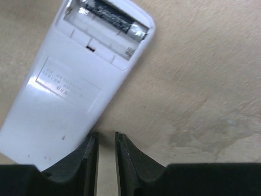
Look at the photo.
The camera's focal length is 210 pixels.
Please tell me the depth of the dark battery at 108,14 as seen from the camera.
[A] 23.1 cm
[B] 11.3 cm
[B] 11.3 cm
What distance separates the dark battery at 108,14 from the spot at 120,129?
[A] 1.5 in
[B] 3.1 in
[B] 3.1 in
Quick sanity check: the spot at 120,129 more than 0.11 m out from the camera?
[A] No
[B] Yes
[B] Yes
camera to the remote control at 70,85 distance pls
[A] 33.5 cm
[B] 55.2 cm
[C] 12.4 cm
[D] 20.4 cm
[C] 12.4 cm
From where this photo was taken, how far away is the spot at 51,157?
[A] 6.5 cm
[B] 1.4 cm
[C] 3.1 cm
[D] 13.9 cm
[D] 13.9 cm
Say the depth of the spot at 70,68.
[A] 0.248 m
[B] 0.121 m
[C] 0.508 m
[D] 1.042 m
[B] 0.121 m
